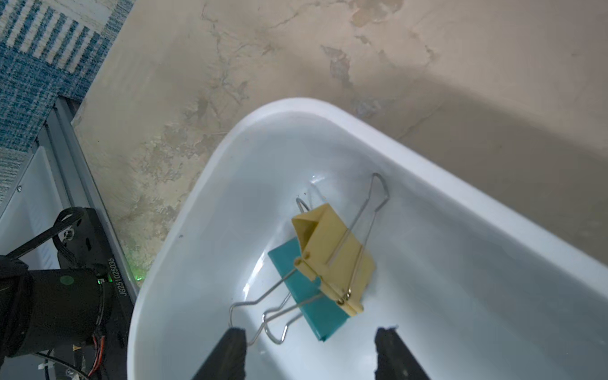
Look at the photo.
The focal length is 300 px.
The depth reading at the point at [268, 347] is 18.8 centimetres.
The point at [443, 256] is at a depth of 14.7 centimetres.
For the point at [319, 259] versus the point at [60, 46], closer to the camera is the point at [319, 259].
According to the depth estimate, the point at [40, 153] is 44.6 centimetres from the camera.
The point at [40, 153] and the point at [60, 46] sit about 14.6 centimetres from each other.
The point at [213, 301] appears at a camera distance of 18.3 centimetres.
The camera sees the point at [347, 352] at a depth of 16.4 centimetres.
